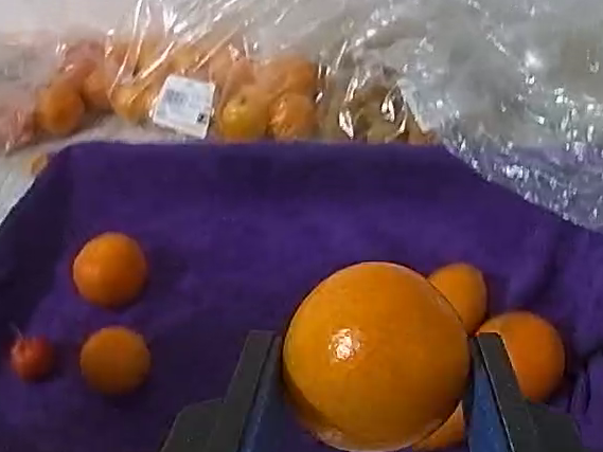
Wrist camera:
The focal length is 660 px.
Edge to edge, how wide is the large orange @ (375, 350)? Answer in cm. 3.2 cm wide.
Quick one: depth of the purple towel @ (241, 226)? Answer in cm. The depth is 36.9 cm.
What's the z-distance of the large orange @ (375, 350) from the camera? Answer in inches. I'd say 4.2 in.
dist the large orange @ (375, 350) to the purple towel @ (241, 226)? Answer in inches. Roughly 10.8 in in a straight line.
